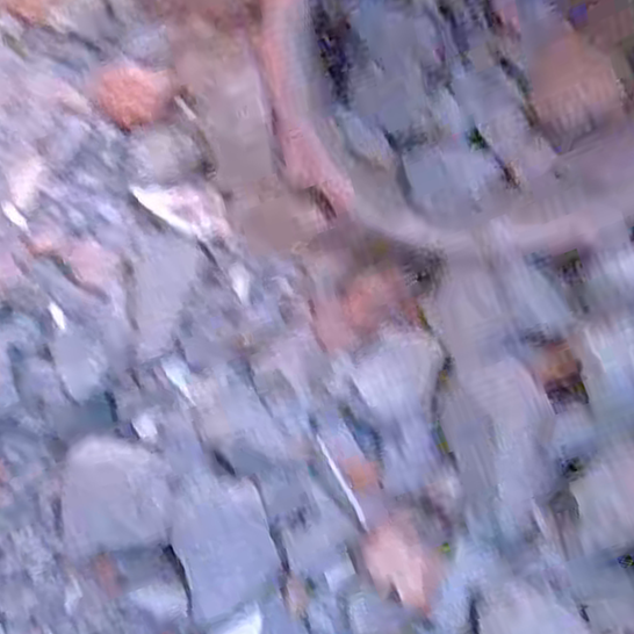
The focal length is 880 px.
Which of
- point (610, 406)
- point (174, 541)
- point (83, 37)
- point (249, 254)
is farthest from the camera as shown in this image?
point (83, 37)

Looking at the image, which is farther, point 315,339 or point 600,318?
point 315,339

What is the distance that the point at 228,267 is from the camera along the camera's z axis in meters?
0.52

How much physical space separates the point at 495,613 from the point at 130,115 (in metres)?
0.37

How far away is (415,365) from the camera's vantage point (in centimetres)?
45.8

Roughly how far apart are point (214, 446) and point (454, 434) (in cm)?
12.9

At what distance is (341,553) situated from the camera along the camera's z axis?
1.507ft

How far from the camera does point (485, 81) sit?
0.45 meters

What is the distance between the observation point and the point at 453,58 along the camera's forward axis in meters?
0.44

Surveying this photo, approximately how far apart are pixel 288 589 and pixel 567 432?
0.547ft

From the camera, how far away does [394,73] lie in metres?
0.45

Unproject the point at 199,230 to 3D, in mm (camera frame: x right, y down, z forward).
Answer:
(-71, -51, 533)

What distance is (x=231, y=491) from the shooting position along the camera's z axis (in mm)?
472

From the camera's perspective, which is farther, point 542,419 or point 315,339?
point 315,339

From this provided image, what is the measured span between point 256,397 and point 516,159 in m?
0.18

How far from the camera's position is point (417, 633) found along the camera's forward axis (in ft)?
1.45

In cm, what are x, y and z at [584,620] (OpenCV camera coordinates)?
(13.1, 14.8, 42.5)

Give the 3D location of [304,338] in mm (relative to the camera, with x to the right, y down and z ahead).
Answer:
(-7, 12, 491)

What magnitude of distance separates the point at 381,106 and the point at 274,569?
24.8 cm

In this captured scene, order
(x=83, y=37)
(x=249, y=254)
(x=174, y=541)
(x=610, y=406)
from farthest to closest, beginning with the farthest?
(x=83, y=37)
(x=249, y=254)
(x=174, y=541)
(x=610, y=406)

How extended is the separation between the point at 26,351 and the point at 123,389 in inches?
2.60

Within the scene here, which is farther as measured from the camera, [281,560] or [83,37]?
[83,37]

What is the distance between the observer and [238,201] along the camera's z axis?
0.54 m
